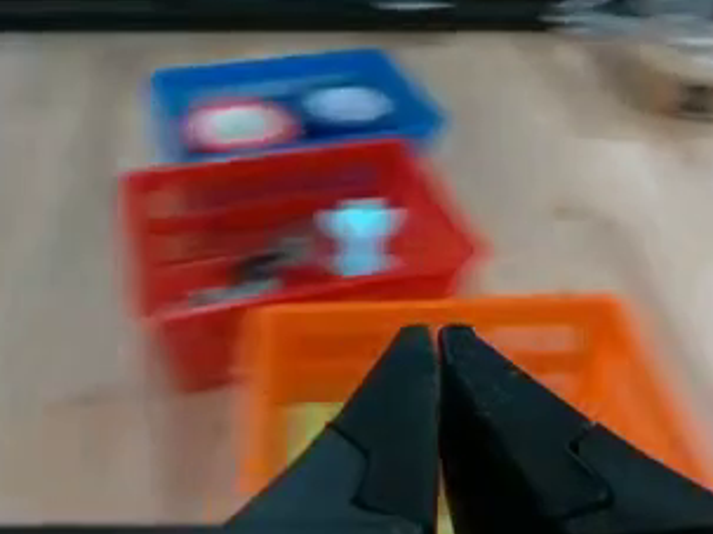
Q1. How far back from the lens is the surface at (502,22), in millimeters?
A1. 699 mm

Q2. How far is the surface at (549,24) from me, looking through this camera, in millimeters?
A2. 702 mm

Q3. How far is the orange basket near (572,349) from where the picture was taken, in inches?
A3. 12.6 in

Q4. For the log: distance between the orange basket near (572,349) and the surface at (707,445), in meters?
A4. 0.077 m

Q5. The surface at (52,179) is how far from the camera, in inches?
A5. 18.8 in

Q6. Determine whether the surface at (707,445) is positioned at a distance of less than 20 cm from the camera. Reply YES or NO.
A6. NO

